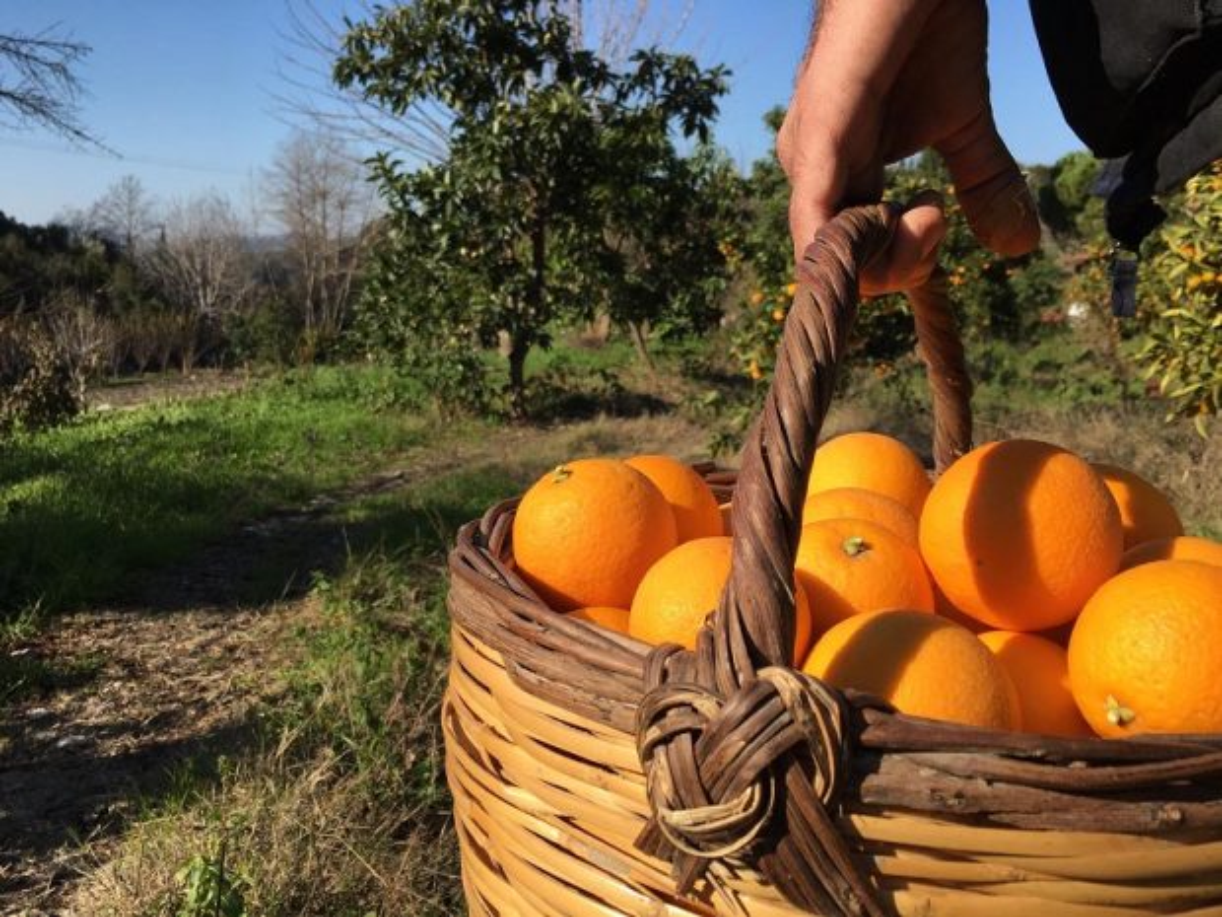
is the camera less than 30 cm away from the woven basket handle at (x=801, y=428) No.
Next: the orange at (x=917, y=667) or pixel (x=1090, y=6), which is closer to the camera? orange at (x=917, y=667)
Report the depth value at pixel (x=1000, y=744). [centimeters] 43.8
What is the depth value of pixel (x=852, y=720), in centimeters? 44.6
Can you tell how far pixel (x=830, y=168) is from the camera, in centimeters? 58.1
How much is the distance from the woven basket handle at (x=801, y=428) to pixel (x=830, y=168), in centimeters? 14.0
